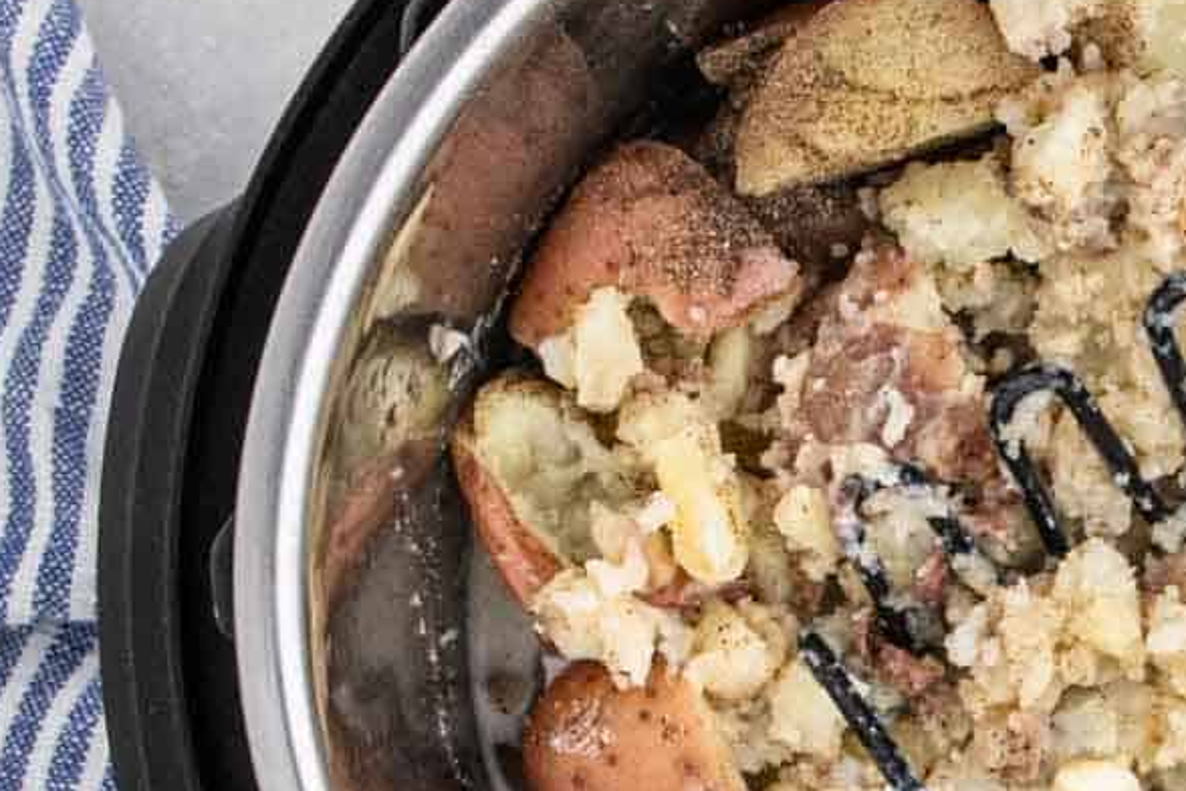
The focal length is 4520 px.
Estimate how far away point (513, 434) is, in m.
0.672
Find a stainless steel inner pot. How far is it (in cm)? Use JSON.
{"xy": [426, 624], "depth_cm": 68.4}
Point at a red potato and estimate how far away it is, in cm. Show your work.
Position in the image: (650, 249)
Opposite edges: (527, 263), (775, 243)
Size in pixels = √((775 - 527)² + (263 - 243)²) = 249 px
True size ≈ 3.7 cm
Distance = focal length × true size / size in pixels = 4520 × 3.7 / 249 = 67.2 cm
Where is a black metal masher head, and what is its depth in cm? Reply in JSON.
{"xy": [1162, 507], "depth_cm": 67.9}
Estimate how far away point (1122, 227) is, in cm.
67.1
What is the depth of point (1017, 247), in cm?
67.2
